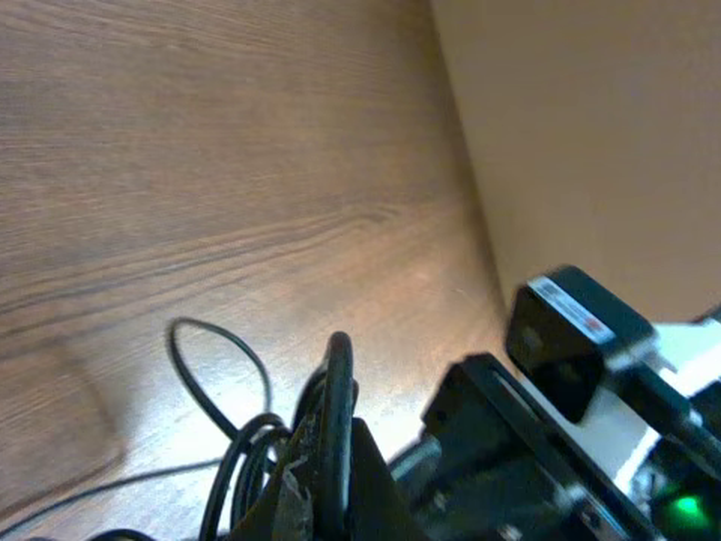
1. Distance of point (559,377) from the lens? A rough figure will do. Write numbers in words.
Eighteen centimetres
2. Depth-wise, how much farther is point (181,137) than point (45,202)? A rough figure will do. Write numbers in words.
Nine centimetres
3. How much is the distance from point (54,72) to point (181,137)? A rough figure will do. Write numbers in words.
Nine centimetres
4. How far back from the lens is point (54,72)? A rough figure will do. Write numbers in words.
Twenty-six centimetres
5. So how far away from us is point (116,418) in this picture? A rough figure will do. Write numbers in words.
Twenty-six centimetres
6. Now determine: point (220,217) or point (415,385), which is farther from the camera?
Point (415,385)
7. Checking: how far is point (116,418) from point (559,377)? A rough figure will do. Write numbers in words.
Twenty-three centimetres
